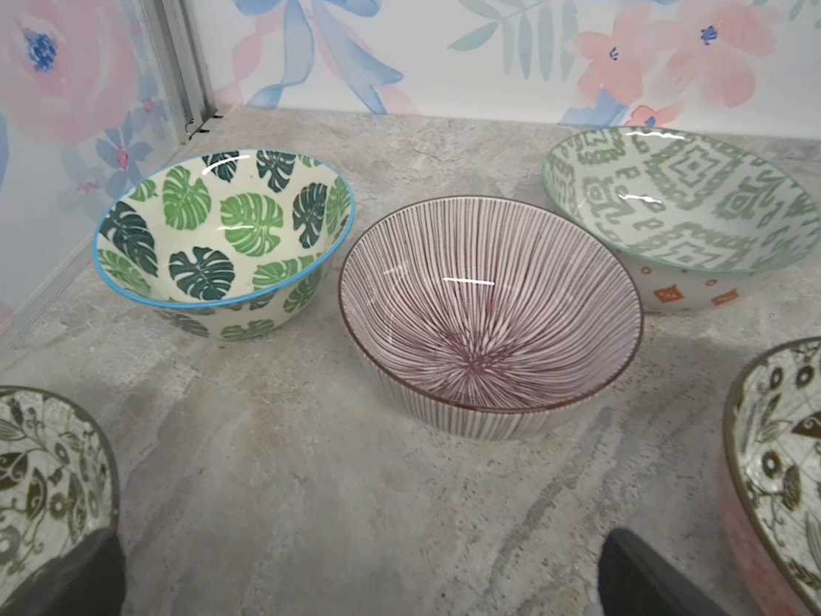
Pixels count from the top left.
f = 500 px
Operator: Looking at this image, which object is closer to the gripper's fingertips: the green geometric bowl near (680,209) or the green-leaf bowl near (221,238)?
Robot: green-leaf bowl
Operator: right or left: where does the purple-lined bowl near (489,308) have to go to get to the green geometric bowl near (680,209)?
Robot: right
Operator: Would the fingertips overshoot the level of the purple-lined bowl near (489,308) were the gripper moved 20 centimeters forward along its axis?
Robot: Yes
